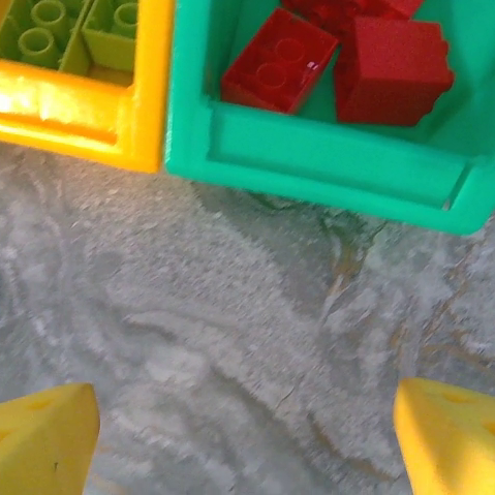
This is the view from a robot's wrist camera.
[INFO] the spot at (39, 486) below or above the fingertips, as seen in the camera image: below
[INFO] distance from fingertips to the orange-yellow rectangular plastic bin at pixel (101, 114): 4.2 inches
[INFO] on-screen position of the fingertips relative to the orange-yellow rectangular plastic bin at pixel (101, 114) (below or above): below
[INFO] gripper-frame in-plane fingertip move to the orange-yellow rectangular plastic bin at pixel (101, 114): 2.0 inches left, then 2.1 inches up
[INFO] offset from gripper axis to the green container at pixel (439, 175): 2.7 inches right, then 1.4 inches up
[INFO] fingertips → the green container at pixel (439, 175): 4.1 inches
